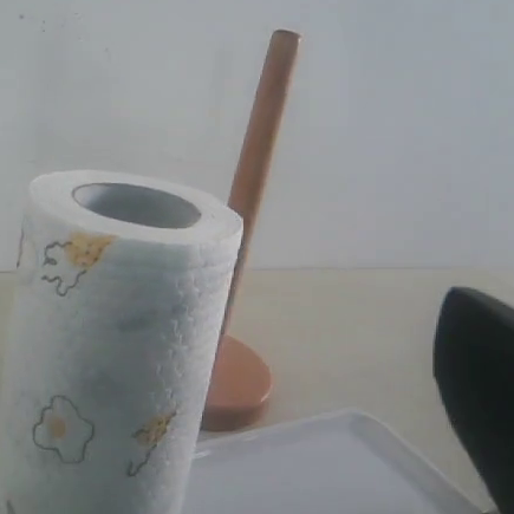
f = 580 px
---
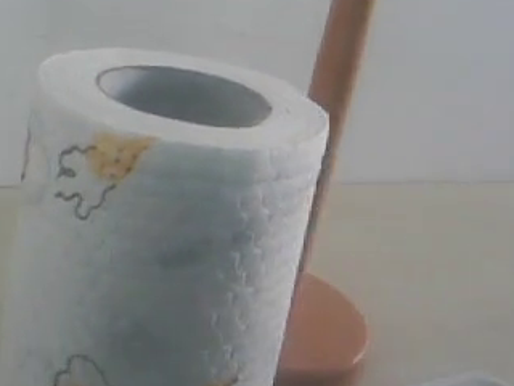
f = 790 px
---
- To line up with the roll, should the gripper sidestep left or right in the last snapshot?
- Left.
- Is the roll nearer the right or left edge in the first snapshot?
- Left.
